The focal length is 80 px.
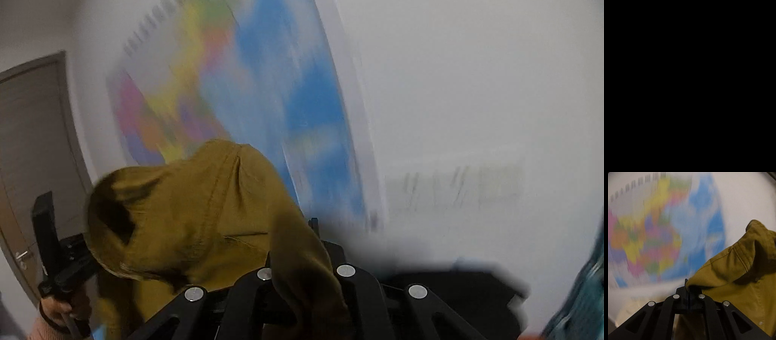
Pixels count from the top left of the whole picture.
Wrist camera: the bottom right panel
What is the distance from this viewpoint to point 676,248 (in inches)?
14.32

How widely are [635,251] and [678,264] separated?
23.1 cm

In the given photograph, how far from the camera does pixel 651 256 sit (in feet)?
1.16

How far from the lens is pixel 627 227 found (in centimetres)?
27.7

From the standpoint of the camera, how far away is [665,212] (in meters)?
0.30

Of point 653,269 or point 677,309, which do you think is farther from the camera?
point 653,269

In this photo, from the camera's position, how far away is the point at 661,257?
0.36 metres

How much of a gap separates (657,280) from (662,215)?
33.2cm

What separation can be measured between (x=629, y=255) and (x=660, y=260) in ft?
0.59

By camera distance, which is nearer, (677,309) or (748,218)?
(677,309)

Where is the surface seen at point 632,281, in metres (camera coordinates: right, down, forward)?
(-0.357, 0.148, 0.368)

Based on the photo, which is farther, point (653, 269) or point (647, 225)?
point (653, 269)

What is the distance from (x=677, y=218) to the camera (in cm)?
32.0

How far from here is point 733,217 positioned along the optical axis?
1.212 feet

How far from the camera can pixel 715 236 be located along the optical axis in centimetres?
38.2

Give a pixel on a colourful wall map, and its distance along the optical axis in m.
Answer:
[656,234], 0.323 m

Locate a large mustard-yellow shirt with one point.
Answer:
(739, 275)

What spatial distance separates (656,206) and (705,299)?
0.38 meters

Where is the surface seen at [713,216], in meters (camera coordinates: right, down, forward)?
(0.106, -0.192, 0.346)
